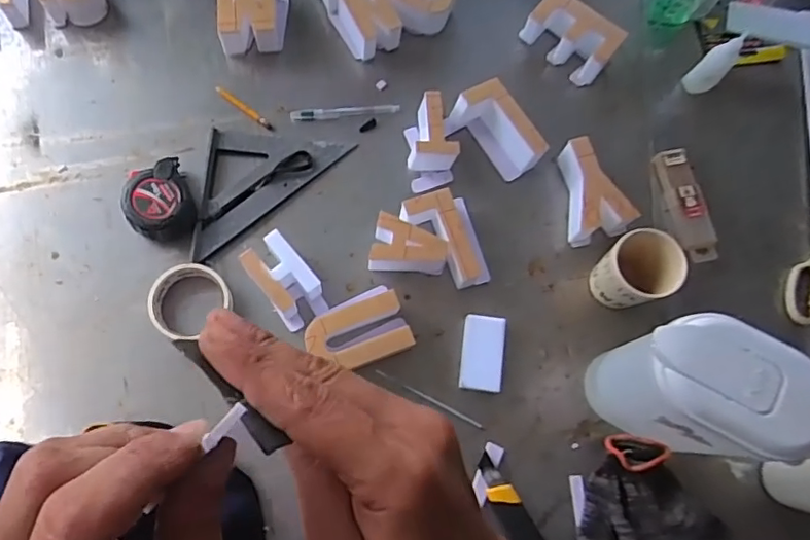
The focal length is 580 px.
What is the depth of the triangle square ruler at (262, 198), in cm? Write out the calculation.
Endpoints: (195, 262), (355, 140)
Real size ≈ 24.3 cm
Size in pixels = √((355 - 195)² + (262 - 140)²) = 201 px
Depth = focal length × real size / size in pixels = 580 × 24.3 / 201 = 70.1 cm
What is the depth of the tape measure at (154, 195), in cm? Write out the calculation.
Endpoints: (142, 169), (175, 241)
Real size ≈ 9.4 cm
Size in pixels = √((175 - 142)² + (241 - 169)²) = 79 px
Depth = focal length × real size / size in pixels = 580 × 9.4 / 79 = 69.0 cm
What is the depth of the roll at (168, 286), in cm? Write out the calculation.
Endpoints: (154, 327), (219, 274)
Real size ≈ 9.7 cm
Size in pixels = √((219 - 154)² + (327 - 274)²) = 84 px
Depth = focal length × real size / size in pixels = 580 × 9.7 / 84 = 67.0 cm
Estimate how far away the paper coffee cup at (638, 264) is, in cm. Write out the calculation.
Endpoints: (589, 273), (688, 273)
Real size ≈ 10.8 cm
Size in pixels = 688 - 589 = 99 px
Depth = focal length × real size / size in pixels = 580 × 10.8 / 99 = 63.3 cm
